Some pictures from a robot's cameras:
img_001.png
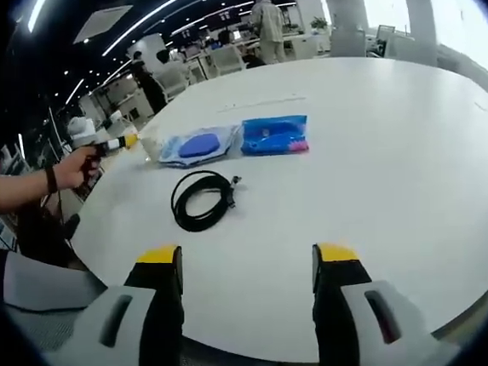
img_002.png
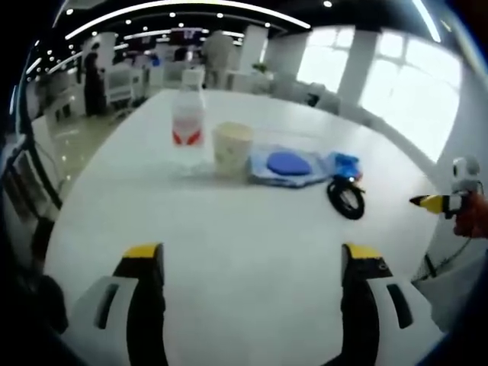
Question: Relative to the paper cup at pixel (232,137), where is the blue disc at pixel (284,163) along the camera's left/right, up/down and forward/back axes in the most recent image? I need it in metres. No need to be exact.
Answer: Right 0.10 metres, down 0.03 metres and forward 0.10 metres.

